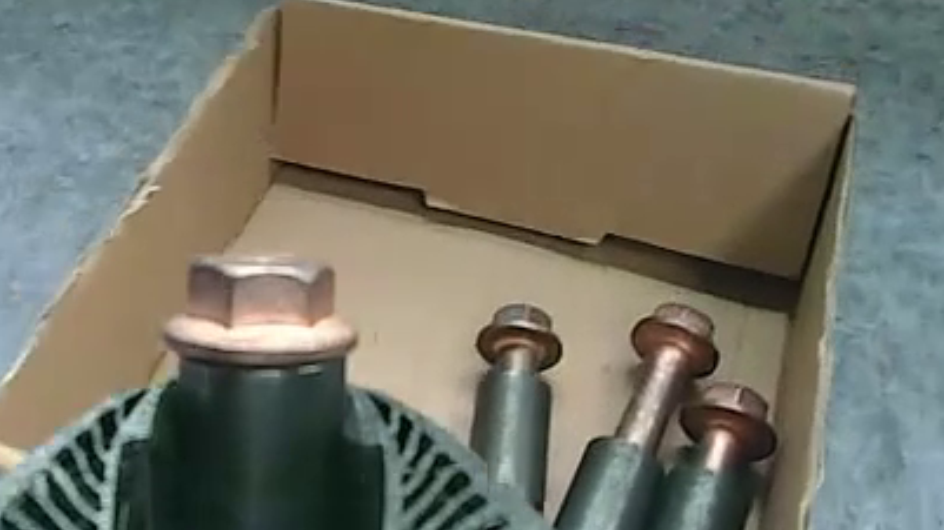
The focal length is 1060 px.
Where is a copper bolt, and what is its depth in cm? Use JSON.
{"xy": [672, 340], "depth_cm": 24.9}
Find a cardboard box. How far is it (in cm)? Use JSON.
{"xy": [474, 166], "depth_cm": 29.1}
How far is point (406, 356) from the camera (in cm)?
27.1
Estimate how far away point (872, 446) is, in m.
0.244
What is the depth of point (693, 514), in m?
0.218
